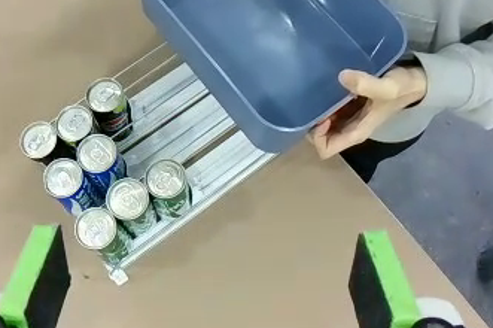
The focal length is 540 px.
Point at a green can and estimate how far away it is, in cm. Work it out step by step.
Location: (166, 179)
Endpoints: (151, 194), (186, 183)
Size in the image = sqrt((186 - 151)**2 + (194 - 183)**2) = 37 px
Real size ~ 4.5 cm
Distance from the camera = focal length * real size / size in the image = 540 * 4.5 / 37 = 65.7 cm
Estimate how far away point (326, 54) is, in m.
0.630
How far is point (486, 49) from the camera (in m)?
0.564
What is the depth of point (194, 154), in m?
0.802
